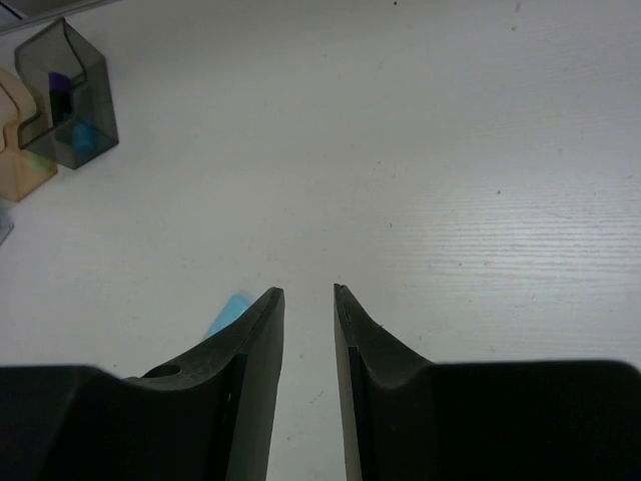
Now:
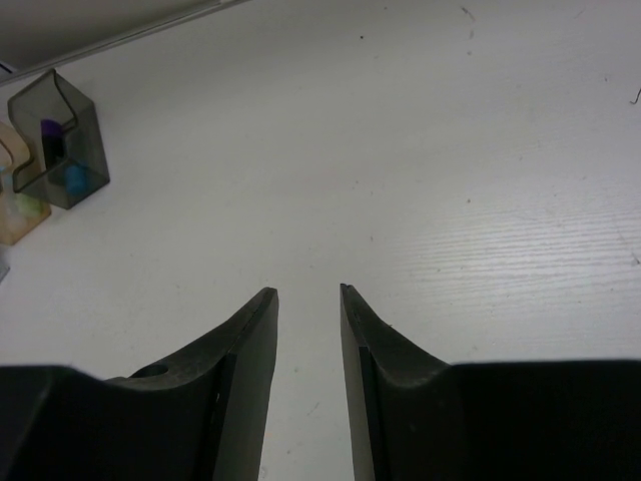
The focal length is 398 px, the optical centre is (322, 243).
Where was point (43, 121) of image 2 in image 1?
[51, 74]
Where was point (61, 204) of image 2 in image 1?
[67, 164]
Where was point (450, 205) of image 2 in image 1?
[478, 196]
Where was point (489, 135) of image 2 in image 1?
[527, 122]
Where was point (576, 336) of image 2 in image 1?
[603, 346]
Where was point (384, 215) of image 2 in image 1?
[405, 201]
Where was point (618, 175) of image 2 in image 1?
out of view
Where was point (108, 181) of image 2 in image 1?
[117, 143]
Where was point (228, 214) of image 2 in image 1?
[240, 187]
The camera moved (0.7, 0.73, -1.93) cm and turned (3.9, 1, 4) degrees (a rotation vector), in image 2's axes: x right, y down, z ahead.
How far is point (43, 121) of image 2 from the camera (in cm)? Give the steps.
In image 1: (51, 74)
Lens distortion: small
Without the rotation = (51, 74) rotated by (-3.9, -1, -4) degrees = (37, 122)
Shift in x = 37 - 43 = -6 px, too small to triangulate
Estimated depth ≈ 52.4 cm
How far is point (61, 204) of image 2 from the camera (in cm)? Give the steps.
In image 1: (67, 164)
Lens distortion: small
Without the rotation = (67, 164) rotated by (-3.9, -1, -4) degrees = (56, 209)
Shift in x = 56 - 61 = -5 px, too small to triangulate
Estimated depth ≈ 48.2 cm
